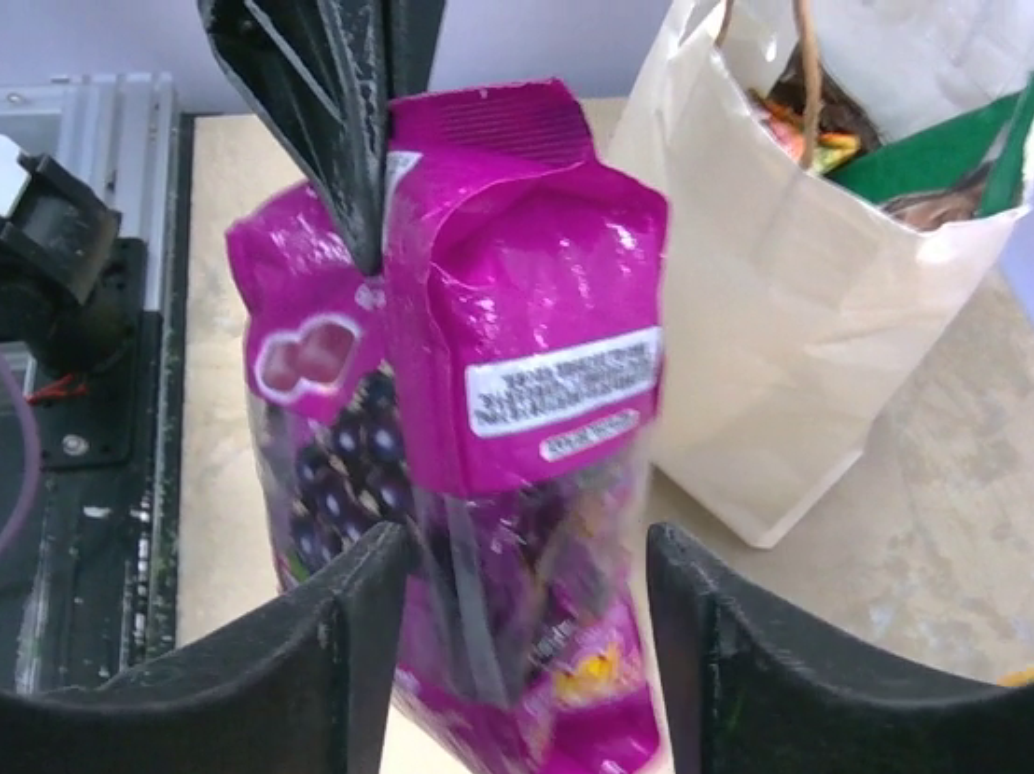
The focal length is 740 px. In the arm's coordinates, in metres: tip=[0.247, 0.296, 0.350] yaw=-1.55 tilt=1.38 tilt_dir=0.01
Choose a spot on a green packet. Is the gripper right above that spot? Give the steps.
Green packet: pixel (943, 153)
Spot straight below the gripper: (521, 553)
Gap right in the image ~ 0.228 m
Gap up in the image ~ 0.265 m
Image right, in the arm's axes = (cos(yaw), sin(yaw)) = (cos(-1.55), sin(-1.55)) = (0.021, -1.000)
Image up, in the arm's axes = (-sin(yaw), cos(yaw)) = (1.000, 0.021)
Move = gap right * image right + gap up * image up = 0.228 * (0.021, -1.000) + 0.265 * (1.000, 0.021) = (0.270, -0.222) m
Goal = tip + move = (0.247, 0.296) + (0.270, -0.222) = (0.517, 0.074) m
Distance to move = sqrt(0.270**2 + (-0.222)**2) = 0.350 m
Lined up (within 0.02 m)? 0.350 >= 0.02, so no
